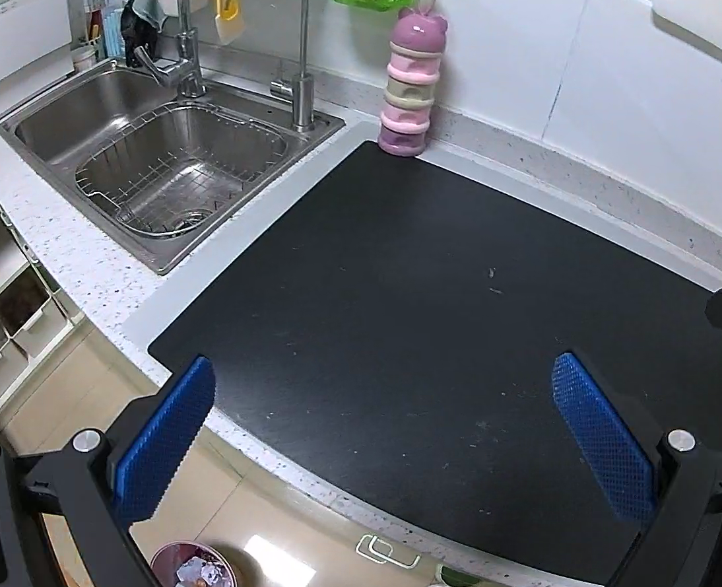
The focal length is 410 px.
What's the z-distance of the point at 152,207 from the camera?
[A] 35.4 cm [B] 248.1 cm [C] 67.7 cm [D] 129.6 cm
[C]

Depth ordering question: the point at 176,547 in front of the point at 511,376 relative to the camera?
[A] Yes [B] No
[B]

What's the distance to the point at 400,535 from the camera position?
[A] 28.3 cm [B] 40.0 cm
[A]

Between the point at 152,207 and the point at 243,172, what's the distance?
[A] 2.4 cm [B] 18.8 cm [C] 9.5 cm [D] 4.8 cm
[B]

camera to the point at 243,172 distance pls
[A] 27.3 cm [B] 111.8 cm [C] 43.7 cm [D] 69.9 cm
[D]

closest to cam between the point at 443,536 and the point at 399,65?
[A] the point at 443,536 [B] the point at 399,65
[A]

